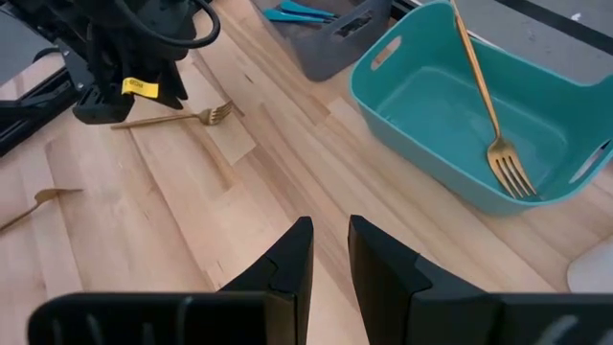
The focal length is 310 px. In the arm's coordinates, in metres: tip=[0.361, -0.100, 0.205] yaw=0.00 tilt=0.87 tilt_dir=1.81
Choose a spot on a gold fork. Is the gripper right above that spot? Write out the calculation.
Gold fork: at (503, 159)
Where the gripper would land: (376, 292)
Error right in the picture ≈ 0.134 m
Error up in the picture ≈ 0.117 m
Picture right, in the arm's axes = (cos(yaw), sin(yaw)) = (cos(0.00), sin(0.00)) = (1.000, 0.000)
Picture up, in the arm's axes = (-sin(yaw), cos(yaw)) = (0.000, 1.000)
Move = error right * picture right + error up * picture up = 0.134 * (1.000, 0.000) + 0.117 * (0.000, 1.000) = (0.134, 0.117) m
Target = tip + move = (0.361, -0.100) + (0.134, 0.117) = (0.495, 0.017) m
Length of the move = sqrt(0.134^2 + 0.117^2) = 0.178 m
Lined up (within 0.02 m)? 0.178 >= 0.02, so no
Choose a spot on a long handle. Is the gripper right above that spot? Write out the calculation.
Long handle: at (466, 42)
Where the gripper would land: (376, 292)
Error right in the picture ≈ 0.117 m
Error up in the picture ≈ 0.227 m
Picture right, in the arm's axes = (cos(yaw), sin(yaw)) = (cos(0.00), sin(0.00)) = (1.000, 0.000)
Picture up, in the arm's axes = (-sin(yaw), cos(yaw)) = (0.000, 1.000)
Move = error right * picture right + error up * picture up = 0.117 * (1.000, 0.000) + 0.227 * (0.000, 1.000) = (0.117, 0.227) m
Target = tip + move = (0.361, -0.100) + (0.117, 0.227) = (0.478, 0.127) m
Length of the move = sqrt(0.117^2 + 0.227^2) = 0.255 m
Lined up (within 0.02 m)? 0.255 >= 0.02, so no
